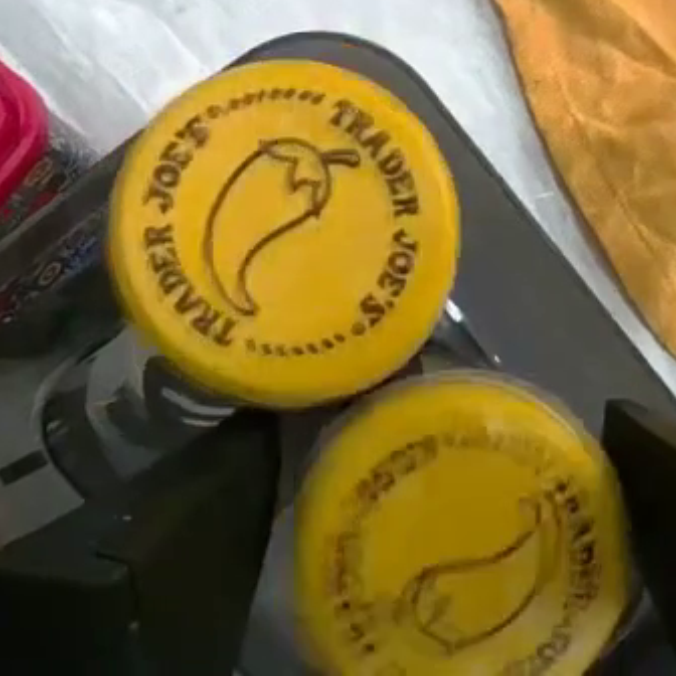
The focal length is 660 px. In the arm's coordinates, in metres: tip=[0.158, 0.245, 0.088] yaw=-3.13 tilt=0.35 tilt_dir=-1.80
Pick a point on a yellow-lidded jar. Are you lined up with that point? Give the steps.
Yellow-lidded jar: at (461, 574)
Going straight down, the gripper lands at: (449, 428)
Error right in the picture ≈ -0.003 m
Error up in the picture ≈ -0.013 m
Picture right, in the arm's axes = (cos(yaw), sin(yaw)) = (cos(-3.13), sin(-3.13)) = (-1.000, -0.012)
Picture up, in the arm's axes = (-sin(yaw), cos(yaw)) = (0.012, -1.000)
Move = error right × picture right + error up × picture up = -0.003 × (-1.000, -0.012) + (-0.013) × (0.012, -1.000) = (0.003, 0.013) m
Target = tip + move = (0.158, 0.245) + (0.003, 0.013) = (0.161, 0.258) m
Distance to move = √(0.003² + 0.013²) = 0.013 m
Lined up (within 0.02 m)? 0.013 < 0.02, so yes
